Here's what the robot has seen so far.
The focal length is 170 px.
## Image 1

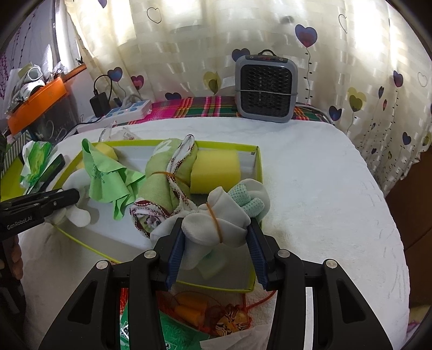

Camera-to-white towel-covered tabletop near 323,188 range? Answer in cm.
18 cm.
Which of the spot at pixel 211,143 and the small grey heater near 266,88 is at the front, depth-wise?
The spot at pixel 211,143.
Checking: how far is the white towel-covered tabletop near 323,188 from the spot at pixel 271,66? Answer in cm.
22 cm.
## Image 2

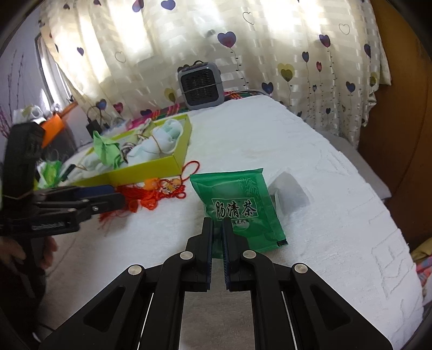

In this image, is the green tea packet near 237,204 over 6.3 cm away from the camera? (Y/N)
Y.
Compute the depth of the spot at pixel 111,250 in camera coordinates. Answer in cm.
16 cm.
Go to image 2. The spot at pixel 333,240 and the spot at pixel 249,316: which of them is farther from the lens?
The spot at pixel 333,240.
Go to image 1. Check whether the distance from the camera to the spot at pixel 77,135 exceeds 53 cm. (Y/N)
N.
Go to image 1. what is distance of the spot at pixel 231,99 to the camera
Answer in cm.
40 cm.
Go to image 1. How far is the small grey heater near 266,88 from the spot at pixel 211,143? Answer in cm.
17 cm.
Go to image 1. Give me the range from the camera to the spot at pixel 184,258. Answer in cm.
10 cm.
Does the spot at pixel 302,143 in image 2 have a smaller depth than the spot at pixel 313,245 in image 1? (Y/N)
N.
